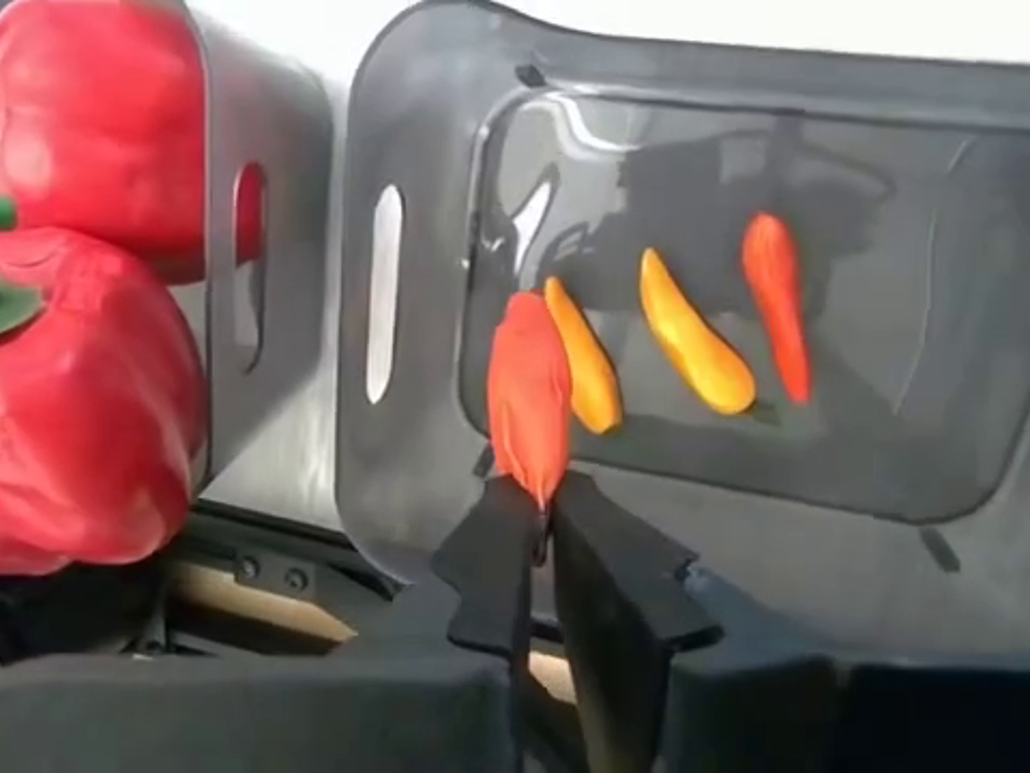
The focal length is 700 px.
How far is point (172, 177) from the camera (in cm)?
17.9
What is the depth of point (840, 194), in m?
0.208
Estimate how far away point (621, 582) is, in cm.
6.9
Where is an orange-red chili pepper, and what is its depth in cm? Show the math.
Location: (769, 248)
Endpoints: (763, 212), (785, 392)
Apparent size = sqrt((785 - 763)**2 + (392 - 212)**2) = 181 px
Physical size ~ 5.9 cm
Distance = focal length * physical size / apparent size = 700 * 5.9 / 181 = 22.8 cm
